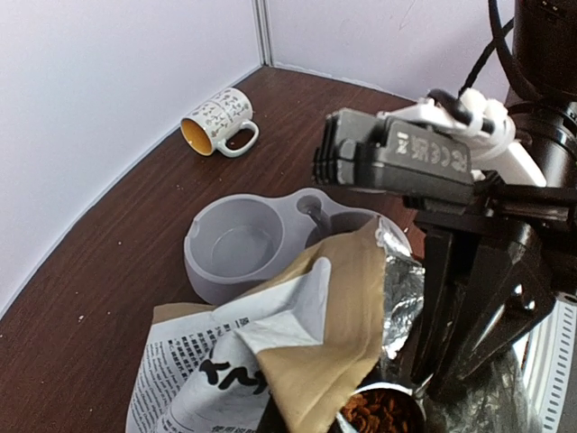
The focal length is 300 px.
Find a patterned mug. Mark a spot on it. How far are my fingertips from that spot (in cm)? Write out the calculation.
Where the fingertips would meet: at (299, 383), depth ≈ 9.3 cm
Patterned mug: at (209, 125), depth ≈ 49.0 cm
Ahead = object depth - fingertip depth = 49.0 - 9.3 = 39.7 cm
Right of the fingertips ≈ -15.1 cm
Down from the fingertips ≈ -22.6 cm
Total distance = sqrt(ahead^2 + right^2 + down^2) = sqrt(39.7^2 + (-15.1)^2 + (-22.6)^2) = 48.1 cm
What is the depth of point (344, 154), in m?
0.085
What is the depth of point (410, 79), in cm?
65.0
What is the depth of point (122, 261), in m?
0.424
